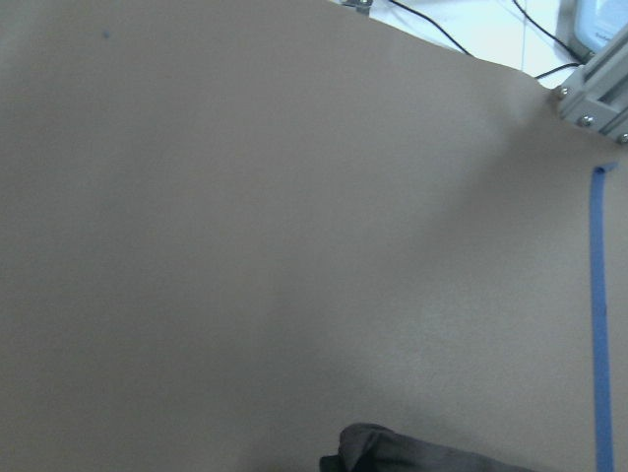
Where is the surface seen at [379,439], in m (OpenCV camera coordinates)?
(0.028, 0.089, 0.198)

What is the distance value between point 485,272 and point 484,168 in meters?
0.072

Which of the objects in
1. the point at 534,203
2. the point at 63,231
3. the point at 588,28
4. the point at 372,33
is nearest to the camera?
the point at 63,231

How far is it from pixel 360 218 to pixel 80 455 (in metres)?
0.168

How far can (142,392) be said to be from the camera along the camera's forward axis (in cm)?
18.9

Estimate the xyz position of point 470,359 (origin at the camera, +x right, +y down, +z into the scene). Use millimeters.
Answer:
(79, 62, 230)

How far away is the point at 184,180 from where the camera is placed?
23.7cm

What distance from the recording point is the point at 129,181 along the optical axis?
22.9 cm

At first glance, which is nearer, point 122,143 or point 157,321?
point 157,321

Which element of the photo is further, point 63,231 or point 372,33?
point 372,33

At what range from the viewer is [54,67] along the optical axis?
248mm

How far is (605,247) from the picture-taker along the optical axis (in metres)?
0.284

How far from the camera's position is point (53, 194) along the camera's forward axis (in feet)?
0.713

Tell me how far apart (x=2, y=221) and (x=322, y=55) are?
20.6cm

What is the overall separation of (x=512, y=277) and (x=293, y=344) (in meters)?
0.133

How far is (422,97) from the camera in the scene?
0.305m

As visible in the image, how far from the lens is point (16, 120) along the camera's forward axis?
0.753 feet

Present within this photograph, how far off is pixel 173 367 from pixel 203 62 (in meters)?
0.178

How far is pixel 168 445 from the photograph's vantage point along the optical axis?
183 mm

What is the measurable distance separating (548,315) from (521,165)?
0.333ft

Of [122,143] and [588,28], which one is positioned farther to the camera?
[588,28]

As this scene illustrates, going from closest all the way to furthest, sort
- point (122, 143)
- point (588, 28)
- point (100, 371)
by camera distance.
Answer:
1. point (100, 371)
2. point (122, 143)
3. point (588, 28)

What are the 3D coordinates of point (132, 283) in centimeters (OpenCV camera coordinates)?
(-8.2, 2.1, 20.8)
